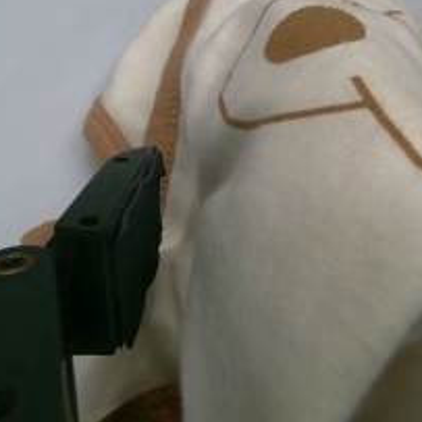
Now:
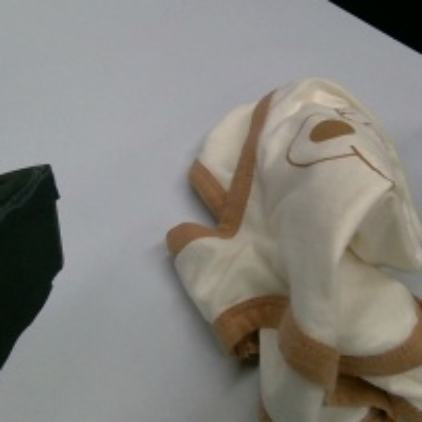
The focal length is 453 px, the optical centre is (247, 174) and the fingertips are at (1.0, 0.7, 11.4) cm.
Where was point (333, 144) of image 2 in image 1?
[311, 70]
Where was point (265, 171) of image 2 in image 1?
[190, 121]
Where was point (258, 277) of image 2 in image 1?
[172, 348]
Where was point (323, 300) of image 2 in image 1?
out of view
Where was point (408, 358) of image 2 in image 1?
out of view
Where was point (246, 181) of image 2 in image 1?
[166, 136]
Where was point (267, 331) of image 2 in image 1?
out of view
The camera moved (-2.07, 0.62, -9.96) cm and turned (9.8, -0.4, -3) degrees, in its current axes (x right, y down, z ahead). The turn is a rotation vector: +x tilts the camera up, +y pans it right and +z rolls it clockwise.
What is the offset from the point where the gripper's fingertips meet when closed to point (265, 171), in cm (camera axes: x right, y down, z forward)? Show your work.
Match in image 1: (190, 121)
Lens distortion: small
With the camera's turn undone = (190, 121) rotated by (-9.8, 0.4, 3) degrees = (194, 196)
Parallax in x = 194 - 265 = -71 px
Pixels from centre = 194 - 247 = -53 px
Depth = (focal length * move right - pixels from centre * move ahead) / parallax = (453 * (-2.07) - (-53) * (-9.96)) / (-71) = (-937.71 - 527.88) / (-71) = -1465.59 / (-71) = 20.6 cm
Right of the camera = (x - centre x) * depth / focal length = (265 - 247) * 20.6 / 453 = 0.8 cm
Down from the camera = (y - centre y) * depth / focal length = (171 - 174) * 20.6 / 453 = -0.1 cm
From the fingertips = (right, down, depth) - fingertips = (0.8, -0.1, 20.6) - (1.0, 0.7, 11.4) = (-0.2, -0.8, 9.2) cm
Between the fingers? no
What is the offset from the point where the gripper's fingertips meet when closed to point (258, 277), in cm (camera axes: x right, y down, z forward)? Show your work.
Match in image 1: (172, 348)
Lens distortion: small
With the camera's turn undone = (172, 348) rotated by (-9.8, 0.4, 3) degrees = (157, 439)
Parallax in y = 439 - 277 = 162 px
Pixels from centre = 439 - 174 = 265 px
Depth = (focal length * move down - pixels from centre * move ahead) / parallax = (453 * 0.62 - 265 * (-9.96)) / 162 = (280.86 - (-2639.4)) / 162 = 2920.26 / 162 = 18.0 cm
Right of the camera = (x - centre x) * depth / focal length = (258 - 247) * 18.0 / 453 = 0.4 cm
Down from the camera = (y - centre y) * depth / focal length = (277 - 174) * 18.0 / 453 = 4.1 cm
From the fingertips = (right, down, depth) - fingertips = (0.4, 4.1, 18.0) - (1.0, 0.7, 11.4) = (-0.6, 3.4, 6.6) cm
Between the fingers? no
